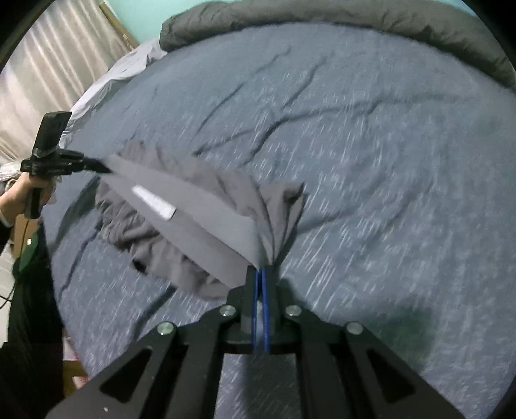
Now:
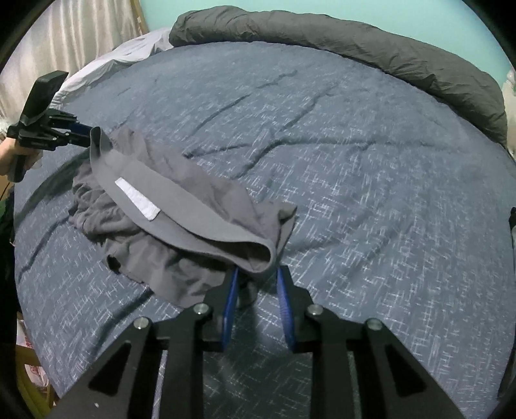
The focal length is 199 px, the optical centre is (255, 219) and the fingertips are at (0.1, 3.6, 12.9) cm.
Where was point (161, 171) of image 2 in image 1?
[172, 173]
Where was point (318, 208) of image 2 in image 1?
[328, 180]
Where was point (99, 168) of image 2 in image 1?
[116, 183]
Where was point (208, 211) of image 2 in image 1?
[218, 203]
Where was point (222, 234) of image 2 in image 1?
[231, 224]
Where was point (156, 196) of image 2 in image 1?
[171, 197]
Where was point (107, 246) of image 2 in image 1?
[133, 251]
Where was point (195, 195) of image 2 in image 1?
[206, 190]
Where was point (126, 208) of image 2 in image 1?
[146, 212]
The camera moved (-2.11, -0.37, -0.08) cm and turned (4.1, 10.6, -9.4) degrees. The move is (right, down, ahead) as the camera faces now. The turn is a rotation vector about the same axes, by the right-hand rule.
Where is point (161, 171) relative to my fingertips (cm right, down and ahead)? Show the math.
Match in image 1: (172, 173)
Lens distortion: too large to triangulate
Depth ≈ 19.4 cm
Right of the camera ≈ -10.3 cm
Down from the camera ≈ -5.2 cm
Offset = (right, down, depth) − fingertips = (-10.3, -5.2, 19.4) − (0.1, 3.6, 12.9) = (-10.4, -8.8, 6.5) cm
Between the fingers? no
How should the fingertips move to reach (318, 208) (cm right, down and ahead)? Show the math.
Match in image 1: (328, 180)
Lens distortion: too large to triangulate
Depth ≈ 17.5 cm
Right of the camera ≈ 5.7 cm
Down from the camera ≈ -1.0 cm
Offset = (right, down, depth) − fingertips = (5.7, -1.0, 17.5) − (0.1, 3.6, 12.9) = (5.6, -4.6, 4.6) cm
Between the fingers? no
